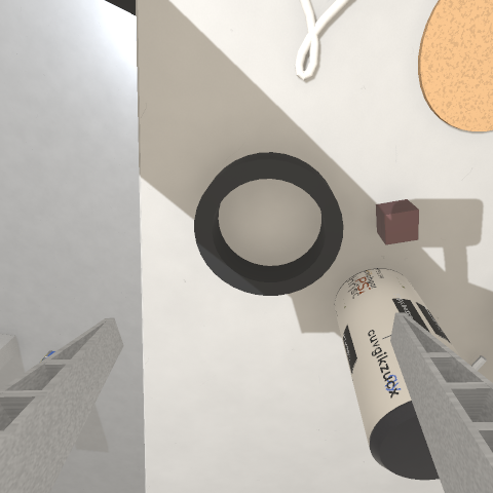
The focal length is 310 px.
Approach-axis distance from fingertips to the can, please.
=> Close to 0.040 m.
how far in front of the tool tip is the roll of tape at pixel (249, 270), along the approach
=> About 0.121 m.
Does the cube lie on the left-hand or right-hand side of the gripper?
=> Right!
